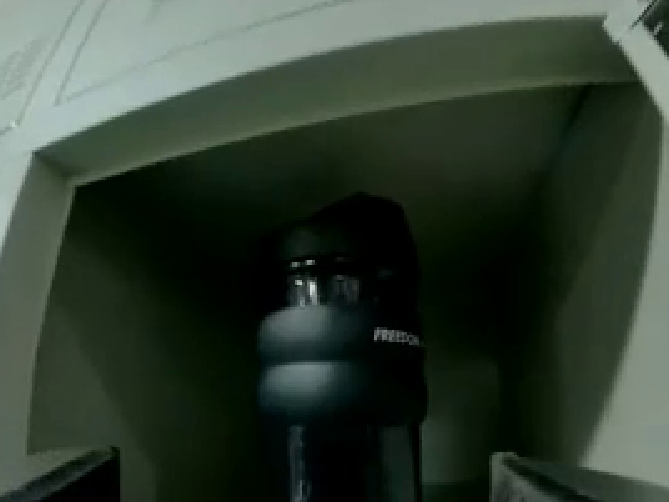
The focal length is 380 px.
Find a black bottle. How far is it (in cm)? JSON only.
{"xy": [343, 428], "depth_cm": 15.2}
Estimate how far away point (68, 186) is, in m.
0.174
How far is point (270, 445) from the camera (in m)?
0.162
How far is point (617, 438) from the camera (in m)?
0.147
